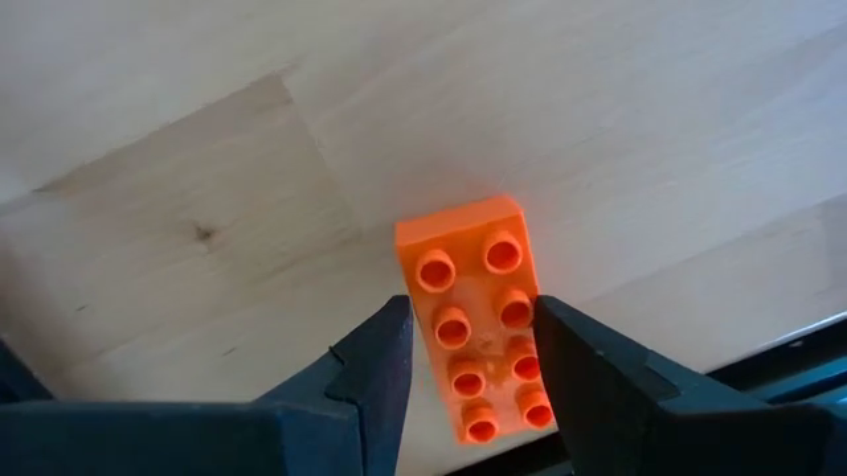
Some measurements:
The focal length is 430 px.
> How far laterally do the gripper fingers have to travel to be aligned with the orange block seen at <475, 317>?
Right 2 millimetres.
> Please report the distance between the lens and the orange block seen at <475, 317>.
108 millimetres.
